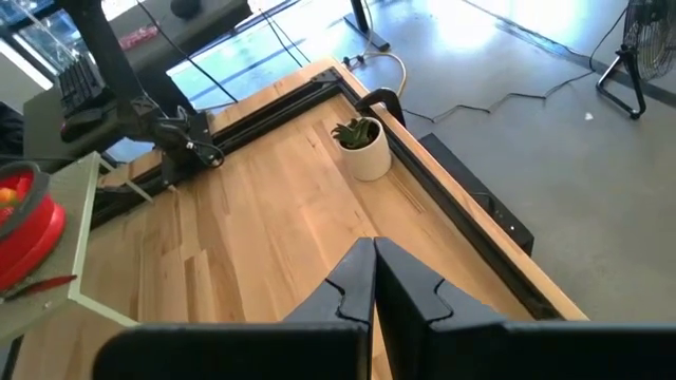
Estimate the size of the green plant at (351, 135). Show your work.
Actual size ≈ 5.4 cm
Opposite edges: (338, 140), (371, 128)
Apparent size = sqrt((371 - 338)^2 + (140 - 128)^2) = 35 px
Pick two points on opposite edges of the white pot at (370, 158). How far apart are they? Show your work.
Actual size ≈ 7.3 cm
Opposite edges: (343, 158), (387, 142)
Apparent size = sqrt((387 - 343)^2 + (158 - 142)^2) = 47 px
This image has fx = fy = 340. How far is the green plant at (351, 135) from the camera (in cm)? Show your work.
Distance from the camera = focal length * actual size / apparent size = 340 * 5.4 / 35 = 52.5 cm
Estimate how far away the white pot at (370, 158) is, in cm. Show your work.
Distance from the camera = focal length * actual size / apparent size = 340 * 7.3 / 47 = 52.8 cm
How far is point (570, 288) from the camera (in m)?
1.153
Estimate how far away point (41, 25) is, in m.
2.857
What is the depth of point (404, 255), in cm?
8.8
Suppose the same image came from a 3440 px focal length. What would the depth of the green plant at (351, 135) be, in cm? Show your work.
Distance from the camera = focal length * actual size / apparent size = 3440 * 5.4 / 35 = 530.7 cm
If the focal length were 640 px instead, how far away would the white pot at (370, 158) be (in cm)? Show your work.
Distance from the camera = focal length * actual size / apparent size = 640 * 7.3 / 47 = 99.4 cm
